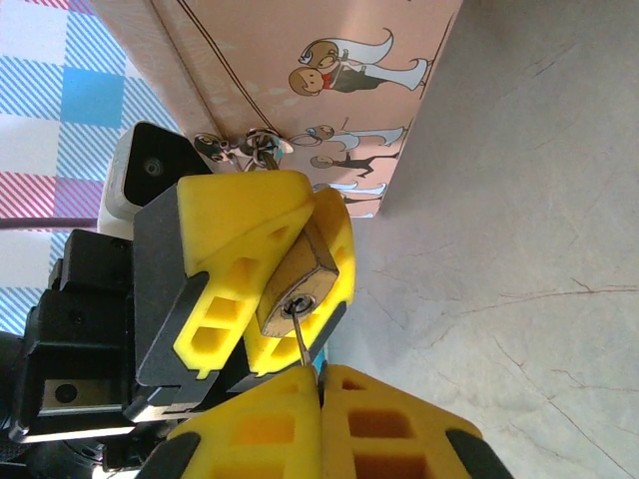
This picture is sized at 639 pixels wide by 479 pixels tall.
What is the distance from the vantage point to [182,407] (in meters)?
0.12

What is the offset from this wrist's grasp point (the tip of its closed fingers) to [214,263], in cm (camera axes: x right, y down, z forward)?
(-2.7, -2.9, 0.5)

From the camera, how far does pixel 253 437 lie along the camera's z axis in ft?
0.23

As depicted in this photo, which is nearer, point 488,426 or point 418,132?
point 488,426

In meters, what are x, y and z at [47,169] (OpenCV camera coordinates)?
(-0.414, -0.111, 0.601)

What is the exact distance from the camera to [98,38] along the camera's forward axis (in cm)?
62.0

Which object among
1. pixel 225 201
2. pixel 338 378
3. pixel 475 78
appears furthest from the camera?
pixel 475 78

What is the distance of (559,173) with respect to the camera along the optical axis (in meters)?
0.13

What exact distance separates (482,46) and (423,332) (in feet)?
0.45

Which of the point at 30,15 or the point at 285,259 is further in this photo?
the point at 30,15

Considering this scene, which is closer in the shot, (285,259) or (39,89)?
(285,259)

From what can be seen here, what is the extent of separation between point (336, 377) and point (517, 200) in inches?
4.23

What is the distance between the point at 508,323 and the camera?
148 millimetres

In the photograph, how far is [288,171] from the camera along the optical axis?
4.43 inches

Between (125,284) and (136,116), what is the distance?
1.928 feet

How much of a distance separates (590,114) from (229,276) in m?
0.12

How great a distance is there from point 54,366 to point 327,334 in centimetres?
8.7

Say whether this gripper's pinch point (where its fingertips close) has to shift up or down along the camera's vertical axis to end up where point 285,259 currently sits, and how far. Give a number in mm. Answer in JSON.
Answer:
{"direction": "up", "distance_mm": 30}

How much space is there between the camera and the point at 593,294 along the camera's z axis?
0.385 ft

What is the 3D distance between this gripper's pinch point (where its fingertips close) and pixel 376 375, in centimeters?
17.0

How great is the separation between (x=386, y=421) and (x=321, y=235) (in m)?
0.06

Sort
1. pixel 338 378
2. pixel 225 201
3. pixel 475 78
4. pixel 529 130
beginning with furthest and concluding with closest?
pixel 475 78
pixel 529 130
pixel 225 201
pixel 338 378

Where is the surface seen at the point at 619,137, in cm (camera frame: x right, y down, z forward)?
(8.9, -3.0, 11.3)

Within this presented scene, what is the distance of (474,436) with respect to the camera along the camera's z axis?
2.38 inches

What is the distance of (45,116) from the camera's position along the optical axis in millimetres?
600

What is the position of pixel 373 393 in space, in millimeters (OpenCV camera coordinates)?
(11, 29, 75)

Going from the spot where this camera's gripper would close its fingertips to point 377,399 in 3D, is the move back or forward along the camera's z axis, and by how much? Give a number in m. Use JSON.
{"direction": "back", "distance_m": 0.020}
